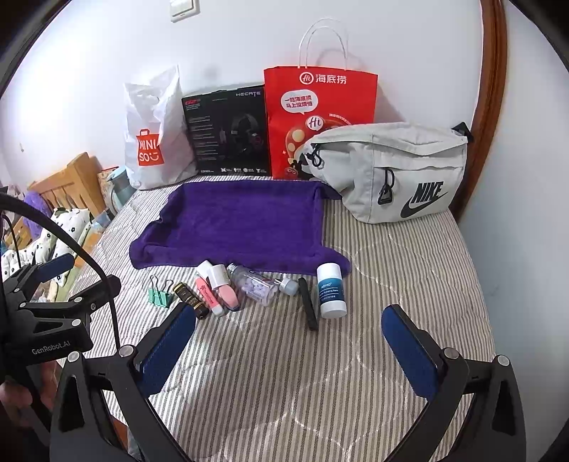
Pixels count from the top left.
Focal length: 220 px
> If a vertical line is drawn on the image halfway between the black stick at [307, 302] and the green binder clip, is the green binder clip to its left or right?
left
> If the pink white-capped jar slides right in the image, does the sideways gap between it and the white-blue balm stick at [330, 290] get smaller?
yes
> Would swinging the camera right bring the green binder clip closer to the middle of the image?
no
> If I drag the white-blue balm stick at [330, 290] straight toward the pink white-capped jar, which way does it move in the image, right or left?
left
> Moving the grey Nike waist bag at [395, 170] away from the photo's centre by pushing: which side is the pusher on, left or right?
left
